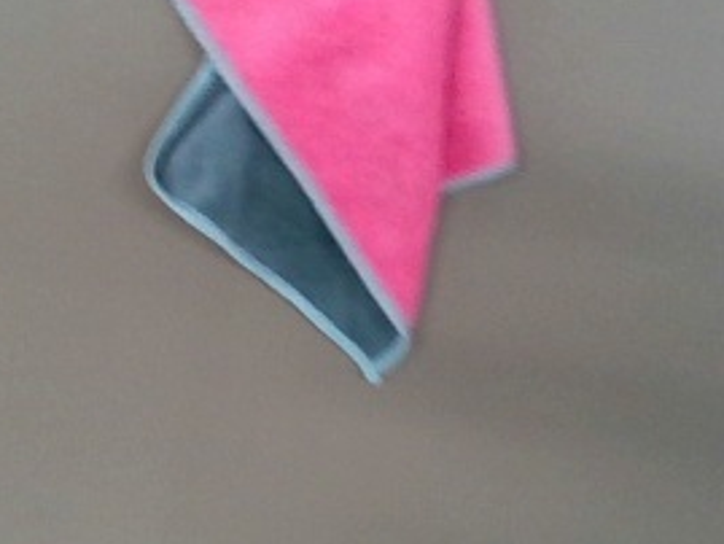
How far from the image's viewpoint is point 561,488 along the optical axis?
1.743 ft

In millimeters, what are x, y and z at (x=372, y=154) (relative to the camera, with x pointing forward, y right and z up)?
(464, 4, 52)

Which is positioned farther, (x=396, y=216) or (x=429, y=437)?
(x=429, y=437)

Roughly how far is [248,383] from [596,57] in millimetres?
222

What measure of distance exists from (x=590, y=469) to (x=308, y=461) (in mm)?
140

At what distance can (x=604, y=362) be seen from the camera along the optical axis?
51.2 cm

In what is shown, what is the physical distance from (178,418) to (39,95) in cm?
17.1

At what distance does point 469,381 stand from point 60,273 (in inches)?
8.02

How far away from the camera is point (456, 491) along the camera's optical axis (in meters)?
0.530

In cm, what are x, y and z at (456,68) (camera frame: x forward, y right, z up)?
(45.8, 4.0, 8.9)

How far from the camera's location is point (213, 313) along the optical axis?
49.7cm

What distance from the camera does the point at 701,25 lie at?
465mm

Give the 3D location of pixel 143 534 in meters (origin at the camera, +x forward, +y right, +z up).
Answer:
(0.532, -0.113, -0.135)

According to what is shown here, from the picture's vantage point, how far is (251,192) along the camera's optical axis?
1.550 ft

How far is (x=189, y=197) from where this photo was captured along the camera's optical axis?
470mm

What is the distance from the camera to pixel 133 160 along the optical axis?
0.474m

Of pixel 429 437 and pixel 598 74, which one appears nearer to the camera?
pixel 598 74

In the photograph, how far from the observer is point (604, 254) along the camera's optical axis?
49.5 centimetres

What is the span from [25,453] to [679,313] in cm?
32.7

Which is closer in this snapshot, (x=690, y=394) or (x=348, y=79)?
(x=348, y=79)

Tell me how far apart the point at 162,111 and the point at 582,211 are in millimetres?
198
